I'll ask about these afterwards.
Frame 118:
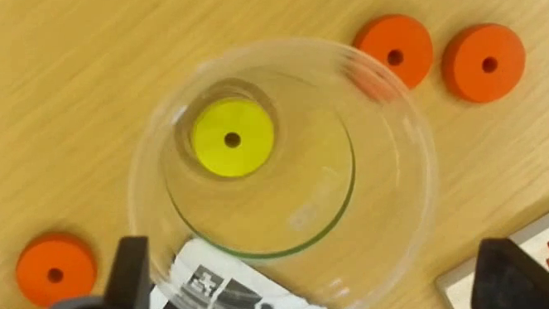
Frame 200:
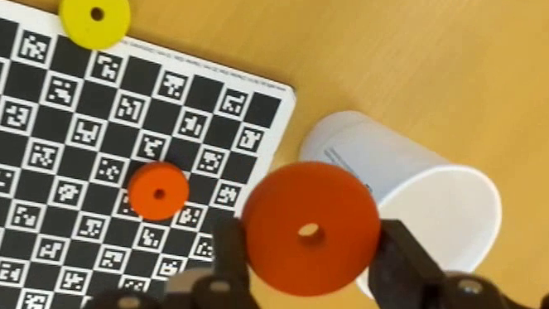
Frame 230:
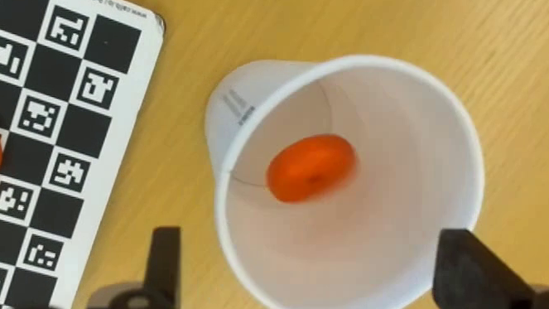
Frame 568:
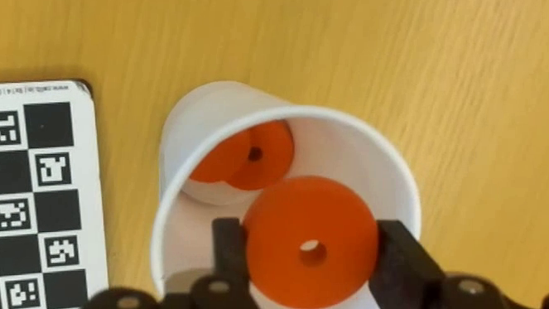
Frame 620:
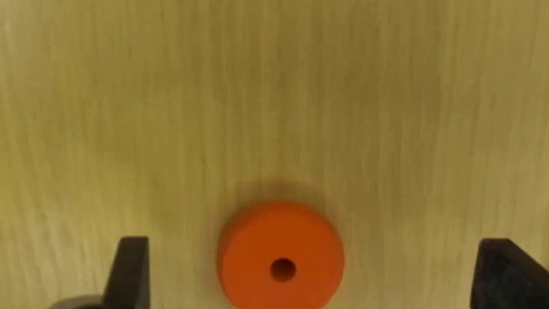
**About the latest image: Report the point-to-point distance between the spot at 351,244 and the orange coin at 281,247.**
25 millimetres.

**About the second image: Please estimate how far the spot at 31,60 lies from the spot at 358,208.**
223 millimetres.

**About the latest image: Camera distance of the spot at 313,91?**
174 millimetres.

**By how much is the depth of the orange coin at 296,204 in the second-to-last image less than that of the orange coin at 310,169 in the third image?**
115 millimetres.

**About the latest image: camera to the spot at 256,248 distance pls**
173 millimetres.

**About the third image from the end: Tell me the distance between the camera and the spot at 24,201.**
259 millimetres.

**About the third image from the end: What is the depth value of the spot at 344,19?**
289 millimetres.

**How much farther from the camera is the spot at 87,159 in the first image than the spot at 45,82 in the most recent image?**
113 millimetres.

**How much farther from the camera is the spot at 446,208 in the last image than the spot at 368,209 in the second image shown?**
26 millimetres.

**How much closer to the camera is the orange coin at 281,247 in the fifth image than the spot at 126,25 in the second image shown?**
142 millimetres.

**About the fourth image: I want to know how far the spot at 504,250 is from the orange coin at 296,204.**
234 millimetres.

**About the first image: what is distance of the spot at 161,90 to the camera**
277 millimetres.

